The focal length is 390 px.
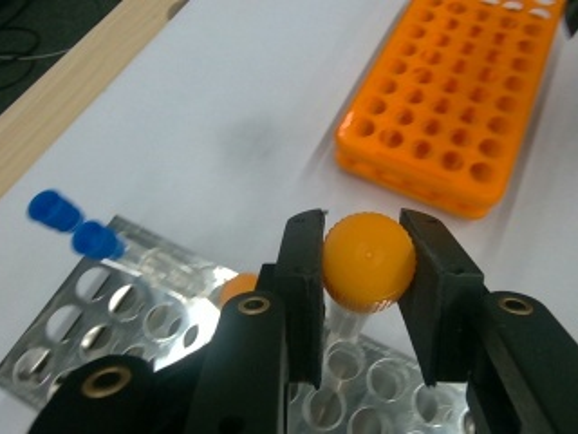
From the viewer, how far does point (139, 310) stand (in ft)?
0.706

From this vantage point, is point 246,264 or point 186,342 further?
point 246,264

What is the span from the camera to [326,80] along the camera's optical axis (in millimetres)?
371

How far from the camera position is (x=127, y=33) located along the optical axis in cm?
45.8

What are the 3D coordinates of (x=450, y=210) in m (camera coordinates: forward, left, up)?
(0.283, -0.121, 0.005)

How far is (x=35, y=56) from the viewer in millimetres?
1422

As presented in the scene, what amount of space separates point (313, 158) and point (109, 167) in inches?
6.92

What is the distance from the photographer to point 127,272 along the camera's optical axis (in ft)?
0.739

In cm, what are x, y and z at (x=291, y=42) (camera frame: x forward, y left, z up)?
(39.8, -0.4, 17.7)

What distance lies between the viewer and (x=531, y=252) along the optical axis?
0.913 feet

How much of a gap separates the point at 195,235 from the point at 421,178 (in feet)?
0.578

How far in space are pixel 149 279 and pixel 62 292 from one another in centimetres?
4.7

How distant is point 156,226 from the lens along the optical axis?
32.2 cm

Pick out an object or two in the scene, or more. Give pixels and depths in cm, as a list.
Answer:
- tube [367, 263]: 8.5 cm

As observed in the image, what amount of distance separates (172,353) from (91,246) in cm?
6.7

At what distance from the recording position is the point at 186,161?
1.135ft

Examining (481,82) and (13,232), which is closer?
(481,82)

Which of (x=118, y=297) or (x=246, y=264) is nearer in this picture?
(x=118, y=297)
